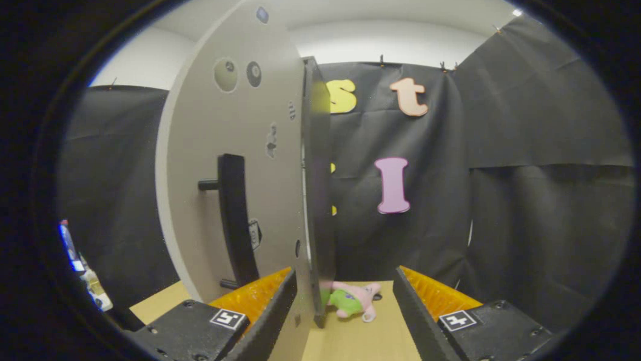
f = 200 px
closer one? the spot at pixel (309,340) / the spot at pixel (336,82)
Answer: the spot at pixel (309,340)
How far into the scene is the spot at pixel (467,259), counting from the camera? (in m) A rough figure will do.
Answer: about 0.75 m
The spot at pixel (487,174) is how far from the camera? (in m) A rough figure will do.
Answer: about 0.66 m
For this photo, is the spot at pixel (233,310) or the spot at pixel (382,287) closer to the camera?
Answer: the spot at pixel (233,310)
Is the spot at pixel (375,269) more distant from the camera than 0.5 m? (yes/no)
Answer: yes
Kindly provide the distance between the spot at pixel (375,269) and the spot at pixel (309,340). (in m) A rough figure will do.
Answer: about 0.55 m
